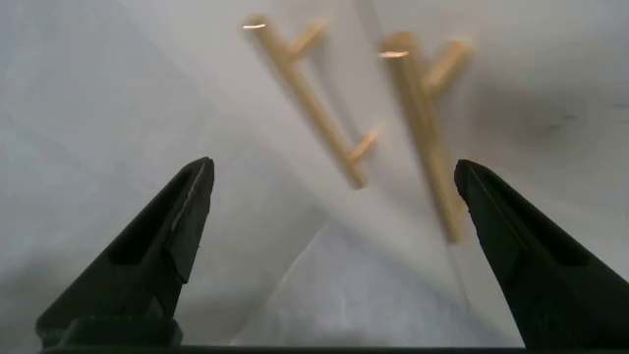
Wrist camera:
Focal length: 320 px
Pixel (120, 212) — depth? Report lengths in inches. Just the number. 21.1
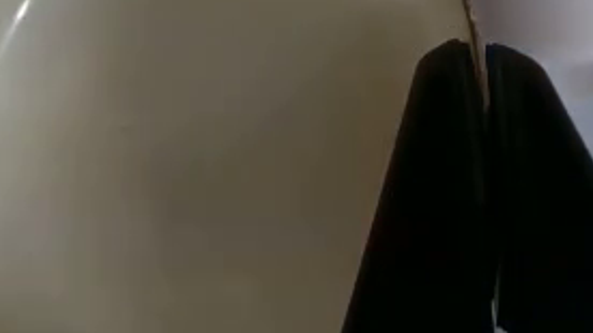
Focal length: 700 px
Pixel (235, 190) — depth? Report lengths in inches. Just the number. 6.8
